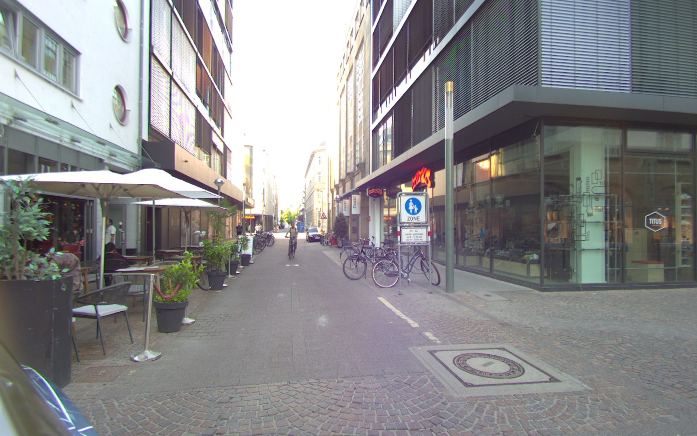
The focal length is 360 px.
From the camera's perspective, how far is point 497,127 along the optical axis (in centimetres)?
914

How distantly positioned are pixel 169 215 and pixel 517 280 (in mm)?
14968

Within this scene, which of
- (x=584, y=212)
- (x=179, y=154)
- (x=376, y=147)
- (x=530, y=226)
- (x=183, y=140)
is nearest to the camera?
(x=584, y=212)

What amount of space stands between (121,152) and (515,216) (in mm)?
13625

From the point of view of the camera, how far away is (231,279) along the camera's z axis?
1062cm

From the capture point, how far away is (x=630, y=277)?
8332 millimetres

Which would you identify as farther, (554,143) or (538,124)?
(554,143)

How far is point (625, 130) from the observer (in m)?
8.35

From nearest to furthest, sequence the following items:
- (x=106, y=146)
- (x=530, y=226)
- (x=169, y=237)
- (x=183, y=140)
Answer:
(x=106, y=146) < (x=169, y=237) < (x=183, y=140) < (x=530, y=226)

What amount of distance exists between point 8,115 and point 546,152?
12.6m

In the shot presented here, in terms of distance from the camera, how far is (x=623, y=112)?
26.1 ft

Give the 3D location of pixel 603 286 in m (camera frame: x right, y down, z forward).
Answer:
(5.80, 1.52, 8.07)

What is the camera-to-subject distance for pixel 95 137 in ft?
35.0

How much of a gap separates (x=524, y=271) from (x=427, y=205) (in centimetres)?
350

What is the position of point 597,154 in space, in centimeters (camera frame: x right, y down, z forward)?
(607, -143, 864)

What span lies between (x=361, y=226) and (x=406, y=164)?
12.4 metres

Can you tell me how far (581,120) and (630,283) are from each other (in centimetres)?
378

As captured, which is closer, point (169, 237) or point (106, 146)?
point (106, 146)

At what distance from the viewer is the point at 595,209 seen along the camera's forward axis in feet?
28.4

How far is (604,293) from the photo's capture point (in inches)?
302

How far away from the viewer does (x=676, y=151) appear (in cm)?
845

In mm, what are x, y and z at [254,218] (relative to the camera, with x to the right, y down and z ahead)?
(-17194, 357, 70256)

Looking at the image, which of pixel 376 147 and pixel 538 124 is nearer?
pixel 538 124
